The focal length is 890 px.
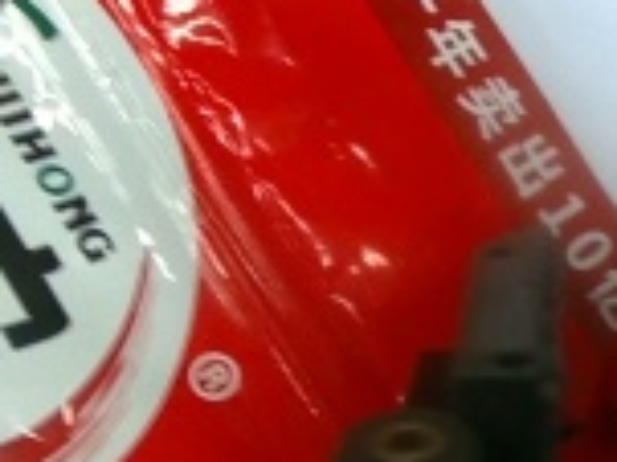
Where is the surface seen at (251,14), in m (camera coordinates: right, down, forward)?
(-0.007, -0.028, 0.122)

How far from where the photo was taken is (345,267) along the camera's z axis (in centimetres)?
11.2

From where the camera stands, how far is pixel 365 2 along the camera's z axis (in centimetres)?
12.5

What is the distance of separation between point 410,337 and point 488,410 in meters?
0.04

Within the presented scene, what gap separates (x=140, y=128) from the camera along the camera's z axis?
115 millimetres

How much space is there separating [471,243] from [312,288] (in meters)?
0.02

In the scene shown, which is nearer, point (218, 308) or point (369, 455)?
point (369, 455)

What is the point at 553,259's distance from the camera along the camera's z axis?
0.286 feet

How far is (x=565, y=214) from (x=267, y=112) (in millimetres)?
41

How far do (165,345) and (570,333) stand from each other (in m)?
0.05

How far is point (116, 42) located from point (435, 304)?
0.166 feet

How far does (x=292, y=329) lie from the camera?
0.11 metres

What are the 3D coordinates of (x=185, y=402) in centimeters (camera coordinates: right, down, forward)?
(-1.3, 2.0, 10.7)

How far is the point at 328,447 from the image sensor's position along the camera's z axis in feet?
0.34

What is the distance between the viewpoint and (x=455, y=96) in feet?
0.40

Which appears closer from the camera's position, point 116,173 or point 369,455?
point 369,455

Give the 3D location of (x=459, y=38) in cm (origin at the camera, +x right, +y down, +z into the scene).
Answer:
(2.1, -2.7, 12.4)

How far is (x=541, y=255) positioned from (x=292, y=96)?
46 millimetres

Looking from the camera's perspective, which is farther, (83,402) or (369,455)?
(83,402)

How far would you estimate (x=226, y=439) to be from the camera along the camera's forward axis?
0.10 metres

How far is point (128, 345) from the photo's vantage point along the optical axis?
0.359 feet
